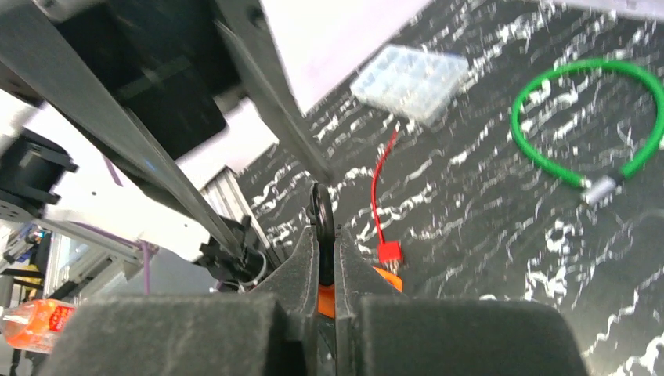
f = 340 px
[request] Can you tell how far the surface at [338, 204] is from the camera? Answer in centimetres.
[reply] Roughly 61.9 cm.
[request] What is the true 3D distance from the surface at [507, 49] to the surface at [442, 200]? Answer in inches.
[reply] Roughly 13.1 in.
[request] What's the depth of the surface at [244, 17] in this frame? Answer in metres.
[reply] Roughly 0.148 m.
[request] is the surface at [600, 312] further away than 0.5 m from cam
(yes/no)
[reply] No.
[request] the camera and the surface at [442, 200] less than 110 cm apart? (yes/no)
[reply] Yes.
